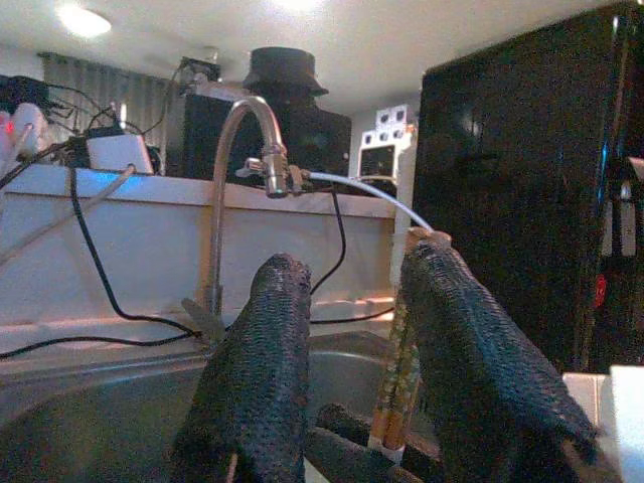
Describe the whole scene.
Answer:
Two dark, textured gripper fingers reach over a metal sink with a curved metal faucet, and a thin white tube runs from the faucet. Behind the sink is a light-coloured raised ledge with cables and devices on and around it. A tall, glossy black surface stands on the right, and a curtain and a ceiling light are visible at the upper left.
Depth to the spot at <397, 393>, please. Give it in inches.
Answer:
The spot at <397, 393> sits about 5.0 in away.
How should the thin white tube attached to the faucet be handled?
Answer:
Gently, without kinking or pulling it.
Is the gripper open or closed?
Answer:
It's open.
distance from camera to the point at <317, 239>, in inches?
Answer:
Close to 28.1 in.
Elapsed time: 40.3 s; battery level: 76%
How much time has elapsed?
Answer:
The elapsed time is 40.3 s.
